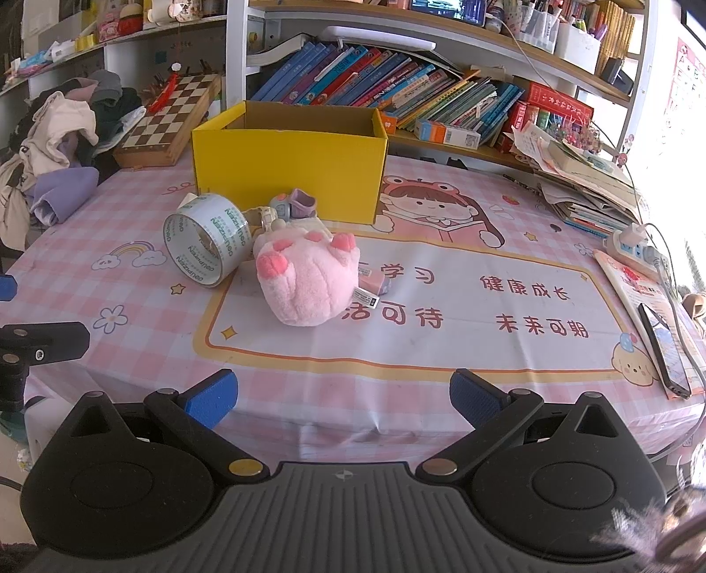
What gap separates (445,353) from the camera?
0.281 meters

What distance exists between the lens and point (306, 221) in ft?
1.211

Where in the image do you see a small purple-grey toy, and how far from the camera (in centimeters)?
(294,205), 37.2 centimeters

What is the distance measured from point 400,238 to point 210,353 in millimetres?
267

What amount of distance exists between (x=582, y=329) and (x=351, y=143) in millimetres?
356

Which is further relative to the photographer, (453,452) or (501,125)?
(501,125)

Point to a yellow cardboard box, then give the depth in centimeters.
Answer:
(289,165), 37.2 centimeters

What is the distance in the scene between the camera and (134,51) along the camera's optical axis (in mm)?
626

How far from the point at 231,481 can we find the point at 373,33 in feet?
2.218

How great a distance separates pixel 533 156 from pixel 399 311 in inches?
18.35

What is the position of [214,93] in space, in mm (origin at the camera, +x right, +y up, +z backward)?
(-297, 465, -621)

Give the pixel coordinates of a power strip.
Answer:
[636, 247]

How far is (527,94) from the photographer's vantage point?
0.618 metres

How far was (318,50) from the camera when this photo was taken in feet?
1.944

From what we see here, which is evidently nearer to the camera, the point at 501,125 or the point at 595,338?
the point at 595,338

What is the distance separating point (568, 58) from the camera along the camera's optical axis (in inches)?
17.71

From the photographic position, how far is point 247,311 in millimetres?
295

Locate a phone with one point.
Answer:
[664,353]

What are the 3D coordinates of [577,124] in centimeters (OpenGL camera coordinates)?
(62.2, 45.0, -62.1)

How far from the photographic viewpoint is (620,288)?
377mm

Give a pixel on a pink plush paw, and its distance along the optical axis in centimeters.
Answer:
(309, 276), 24.6 centimeters

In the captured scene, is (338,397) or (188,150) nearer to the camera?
(338,397)
